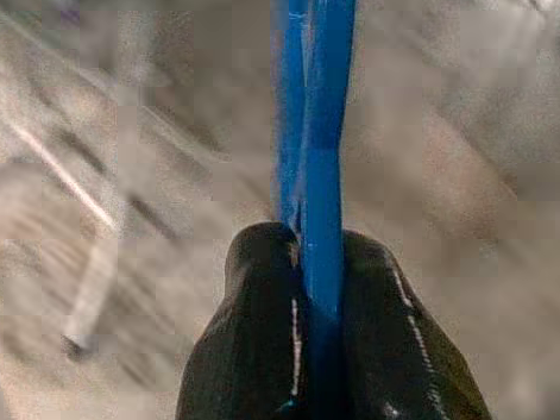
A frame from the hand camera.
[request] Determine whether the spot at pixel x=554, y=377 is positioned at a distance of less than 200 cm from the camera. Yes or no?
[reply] yes
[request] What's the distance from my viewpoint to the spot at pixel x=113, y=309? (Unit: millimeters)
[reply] approx. 915 mm
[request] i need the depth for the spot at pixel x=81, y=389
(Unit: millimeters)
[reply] approx. 835 mm
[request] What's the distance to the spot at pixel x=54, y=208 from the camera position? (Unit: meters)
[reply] approx. 1.067 m
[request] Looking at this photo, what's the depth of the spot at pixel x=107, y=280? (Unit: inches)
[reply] approx. 37.5 in
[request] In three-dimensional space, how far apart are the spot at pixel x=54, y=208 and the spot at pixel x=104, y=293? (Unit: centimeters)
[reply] approx. 26.5 cm
